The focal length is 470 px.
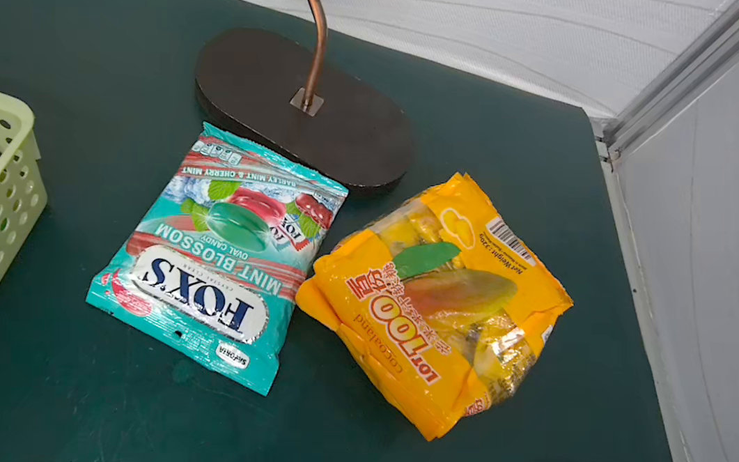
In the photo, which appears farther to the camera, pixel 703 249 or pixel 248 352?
pixel 703 249

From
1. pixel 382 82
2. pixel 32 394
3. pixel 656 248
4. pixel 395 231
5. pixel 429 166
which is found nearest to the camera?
pixel 32 394

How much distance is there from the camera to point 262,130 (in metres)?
0.41

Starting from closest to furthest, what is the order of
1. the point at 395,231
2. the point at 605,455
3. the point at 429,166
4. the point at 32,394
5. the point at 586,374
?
1. the point at 32,394
2. the point at 395,231
3. the point at 605,455
4. the point at 586,374
5. the point at 429,166

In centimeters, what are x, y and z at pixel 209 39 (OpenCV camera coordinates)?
(-16.8, -18.7, 47.1)

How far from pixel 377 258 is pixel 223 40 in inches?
10.36

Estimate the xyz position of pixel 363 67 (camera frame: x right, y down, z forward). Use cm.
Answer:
(-0.9, -17.0, 53.1)

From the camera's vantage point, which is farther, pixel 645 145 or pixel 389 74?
pixel 645 145

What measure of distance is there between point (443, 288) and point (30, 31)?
427 mm

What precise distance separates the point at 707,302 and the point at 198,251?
491 mm

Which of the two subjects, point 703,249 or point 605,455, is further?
point 703,249

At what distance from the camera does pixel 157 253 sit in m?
0.32

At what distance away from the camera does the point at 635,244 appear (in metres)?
0.61

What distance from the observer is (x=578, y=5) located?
0.54 meters

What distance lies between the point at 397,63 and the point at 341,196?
21.3cm

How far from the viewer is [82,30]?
0.42 metres

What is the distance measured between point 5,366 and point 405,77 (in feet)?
1.50

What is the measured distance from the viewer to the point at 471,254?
1.249 feet

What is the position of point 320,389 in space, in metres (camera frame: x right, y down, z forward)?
(-0.037, 0.107, 0.337)

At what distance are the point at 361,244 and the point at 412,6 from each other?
305mm

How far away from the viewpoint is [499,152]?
0.54m

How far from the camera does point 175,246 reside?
326mm

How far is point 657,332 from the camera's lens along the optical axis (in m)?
0.55
